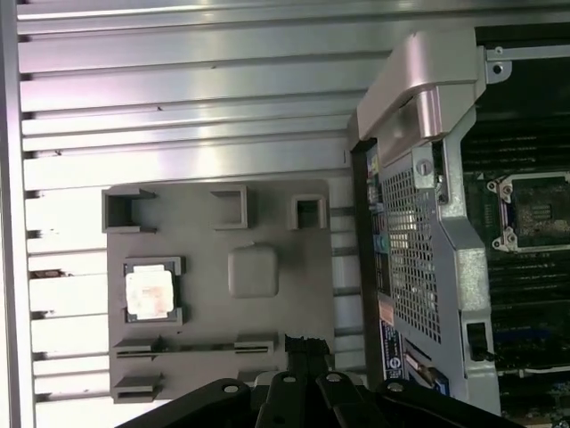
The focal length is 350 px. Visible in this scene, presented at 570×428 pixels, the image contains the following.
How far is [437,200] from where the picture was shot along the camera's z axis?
202 mm

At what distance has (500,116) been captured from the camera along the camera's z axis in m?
0.334

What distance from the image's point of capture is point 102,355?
1.130 ft

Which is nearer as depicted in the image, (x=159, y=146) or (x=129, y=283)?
(x=129, y=283)

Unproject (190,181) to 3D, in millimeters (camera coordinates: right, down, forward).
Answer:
(-93, -38, 353)

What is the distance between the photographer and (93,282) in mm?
345

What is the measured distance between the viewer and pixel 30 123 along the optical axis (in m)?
0.350

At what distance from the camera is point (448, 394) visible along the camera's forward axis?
0.202 metres

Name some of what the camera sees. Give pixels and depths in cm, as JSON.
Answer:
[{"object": "cpu", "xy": [150, 292], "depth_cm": 32.5}]

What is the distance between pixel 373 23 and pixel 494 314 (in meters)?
0.314

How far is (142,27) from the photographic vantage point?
357 mm

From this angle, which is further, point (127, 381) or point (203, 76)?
point (203, 76)

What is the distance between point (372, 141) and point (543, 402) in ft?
0.971

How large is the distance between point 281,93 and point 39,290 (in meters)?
0.310

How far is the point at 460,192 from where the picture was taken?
20.2 cm

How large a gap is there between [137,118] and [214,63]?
0.312 feet

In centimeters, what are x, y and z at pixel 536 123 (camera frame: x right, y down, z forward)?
(24.7, -9.3, 34.1)
